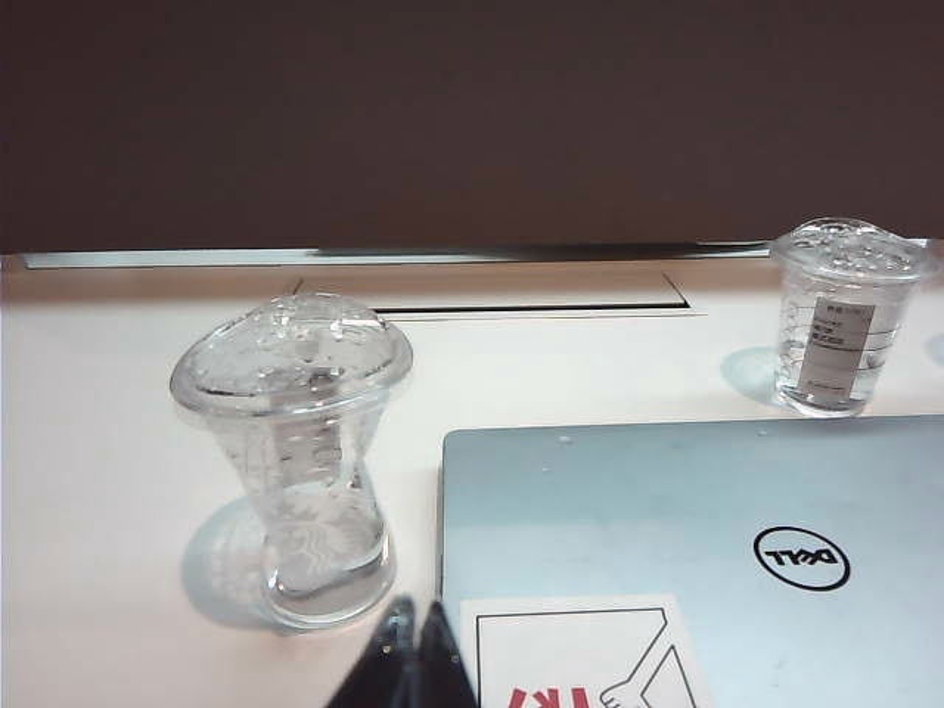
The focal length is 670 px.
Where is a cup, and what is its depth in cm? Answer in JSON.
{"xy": [289, 382], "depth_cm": 24.9}
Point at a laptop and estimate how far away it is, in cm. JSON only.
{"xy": [791, 534], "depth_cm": 31.9}
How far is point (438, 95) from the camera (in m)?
0.64
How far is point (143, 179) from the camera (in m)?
0.68
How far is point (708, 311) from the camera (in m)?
0.61
